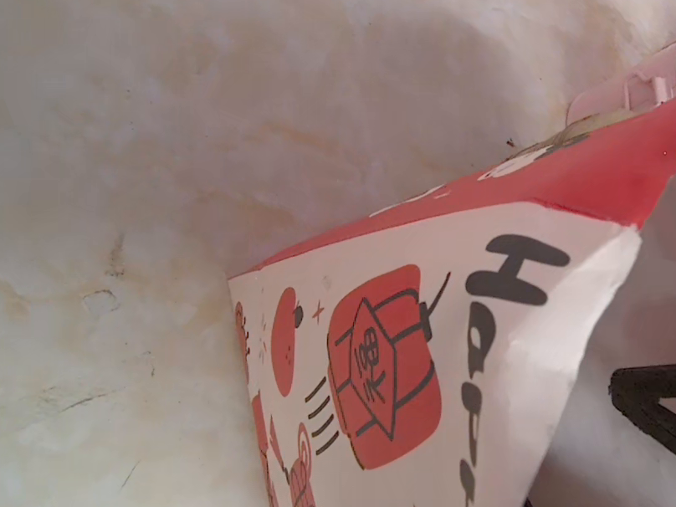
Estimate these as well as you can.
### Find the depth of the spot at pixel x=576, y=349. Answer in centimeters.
8.6 centimeters

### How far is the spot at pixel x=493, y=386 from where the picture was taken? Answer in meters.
0.088 meters

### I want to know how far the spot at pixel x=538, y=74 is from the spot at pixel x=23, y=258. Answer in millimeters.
391 millimeters

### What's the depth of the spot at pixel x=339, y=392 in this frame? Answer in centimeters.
16.0 centimeters

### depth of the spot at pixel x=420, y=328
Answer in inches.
4.6 inches

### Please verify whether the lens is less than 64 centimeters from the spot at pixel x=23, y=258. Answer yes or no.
Yes

